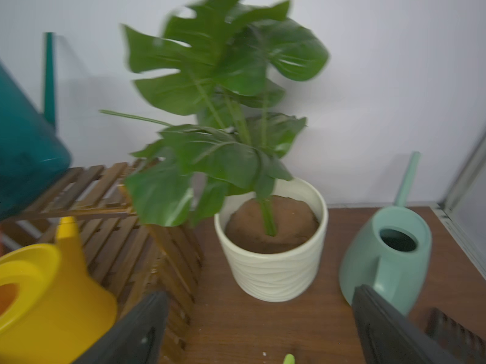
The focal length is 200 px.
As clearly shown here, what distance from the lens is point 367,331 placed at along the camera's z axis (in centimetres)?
8.0

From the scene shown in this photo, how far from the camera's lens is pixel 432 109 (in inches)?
16.01

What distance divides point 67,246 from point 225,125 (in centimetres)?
24.3

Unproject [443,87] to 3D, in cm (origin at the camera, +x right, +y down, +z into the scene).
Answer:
(39.3, -17.3, 38.3)

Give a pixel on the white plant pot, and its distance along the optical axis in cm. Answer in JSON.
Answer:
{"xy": [270, 270], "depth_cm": 32.9}

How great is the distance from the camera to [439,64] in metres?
0.363

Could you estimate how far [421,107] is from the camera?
0.407 m

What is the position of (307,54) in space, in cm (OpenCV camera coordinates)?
(7.5, -13.7, 23.3)

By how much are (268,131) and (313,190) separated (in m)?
0.156

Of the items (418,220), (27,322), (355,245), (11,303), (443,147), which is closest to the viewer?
(27,322)

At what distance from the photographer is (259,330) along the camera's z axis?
382 mm

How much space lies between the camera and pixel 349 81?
0.391 meters

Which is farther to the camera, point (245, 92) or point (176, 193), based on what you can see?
point (245, 92)

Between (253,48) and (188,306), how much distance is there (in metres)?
0.428

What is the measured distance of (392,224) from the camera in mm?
316

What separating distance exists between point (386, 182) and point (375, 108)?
204 millimetres

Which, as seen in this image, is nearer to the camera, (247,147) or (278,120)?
(247,147)

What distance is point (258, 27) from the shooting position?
231 mm
